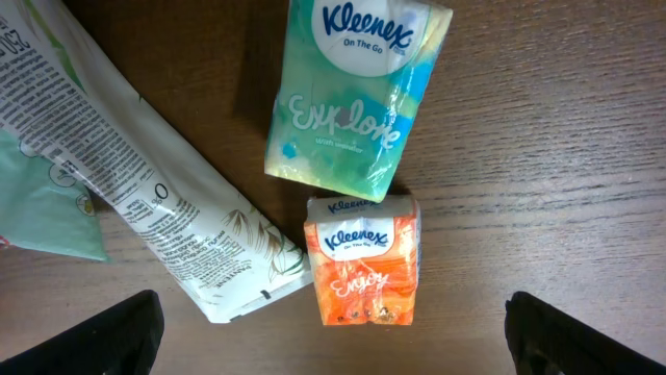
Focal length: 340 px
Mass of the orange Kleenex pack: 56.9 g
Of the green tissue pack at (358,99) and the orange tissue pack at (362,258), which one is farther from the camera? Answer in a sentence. The orange tissue pack is deeper.
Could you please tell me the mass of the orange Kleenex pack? 56.9 g
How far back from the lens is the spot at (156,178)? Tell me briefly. About 13.2 cm.
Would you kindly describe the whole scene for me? Several packaged items lie on a dark wooden surface, including a green Kleenex pack marked "Explore" and an orange Kleenex pack marked "Enjoy". On the left are a white package covered in printed text and part of a pale green package. Two dark gripper tips are visible at the lower left and lower right edges.
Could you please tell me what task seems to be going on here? A gripper seems to be positioned over small packaged items on a table, possibly to pick one up.
